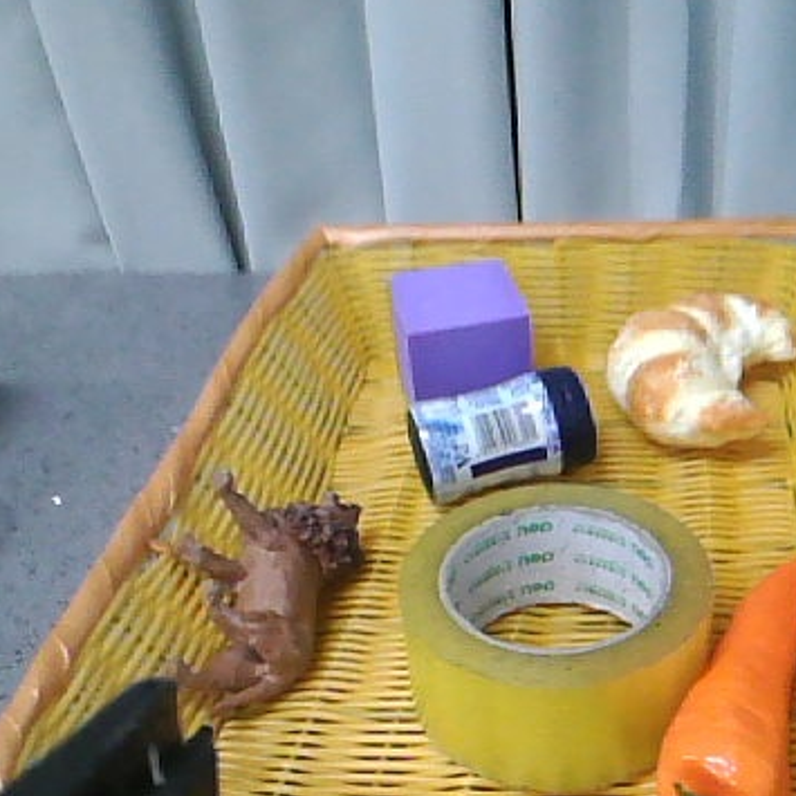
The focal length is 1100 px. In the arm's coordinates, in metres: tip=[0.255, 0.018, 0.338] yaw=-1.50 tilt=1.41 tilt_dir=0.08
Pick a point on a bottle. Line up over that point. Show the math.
Bottle: pixel (501, 436)
Going straight down, the gripper lands: below the image
Error right in the image ≈ -0.013 m
Error up in the image ≈ 0.334 m
Image right, in the arm's axes = (cos(yaw), sin(yaw)) = (cos(-1.50), sin(-1.50)) = (0.071, -0.997)
Image up, in the arm's axes = (-sin(yaw), cos(yaw)) = (0.997, 0.071)
Move = error right * image right + error up * image up = -0.013 * (0.071, -0.997) + 0.334 * (0.997, 0.071) = (0.332, 0.037) m
Target = tip + move = (0.255, 0.018) + (0.332, 0.037) = (0.587, 0.055) m
Length of the move = sqrt(0.332^2 + 0.037^2) = 0.334 m
Lined up to begin with (within 0.02 m)? 0.334 >= 0.02, so no
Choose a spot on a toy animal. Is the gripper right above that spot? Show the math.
Toy animal: pixel (265, 586)
Going straight down, the gripper lands: below the image
Error right in the image ≈ -0.105 m
Error up in the image ≈ 0.251 m
Image right, in the arm's axes = (cos(yaw), sin(yaw)) = (cos(-1.50), sin(-1.50)) = (0.071, -0.997)
Image up, in the arm's axes = (-sin(yaw), cos(yaw)) = (0.997, 0.071)
Move = error right * image right + error up * image up = -0.105 * (0.071, -0.997) + 0.251 * (0.997, 0.071) = (0.243, 0.123) m
Target = tip + move = (0.255, 0.018) + (0.243, 0.123) = (0.498, 0.141) m
Length of the move = sqrt(0.243^2 + 0.123^2) = 0.272 m
Lined up (within 0.02 m)? 0.272 >= 0.02, so no
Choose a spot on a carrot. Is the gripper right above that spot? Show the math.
Carrot: pixel (745, 700)
Going straight down, the gripper lands: below the image
Error right in the image ≈ 0.062 m
Error up in the image ≈ 0.177 m
Image right, in the arm's axes = (cos(yaw), sin(yaw)) = (cos(-1.50), sin(-1.50)) = (0.071, -0.997)
Image up, in the arm's axes = (-sin(yaw), cos(yaw)) = (0.997, 0.071)
Move = error right * image right + error up * image up = 0.062 * (0.071, -0.997) + 0.177 * (0.997, 0.071) = (0.181, -0.049) m
Target = tip + move = (0.255, 0.018) + (0.181, -0.049) = (0.436, -0.031) m
Length of the move = sqrt(0.181^2 + (-0.049)^2) = 0.188 m
Lined up (within 0.02 m)? 0.188 >= 0.02, so no
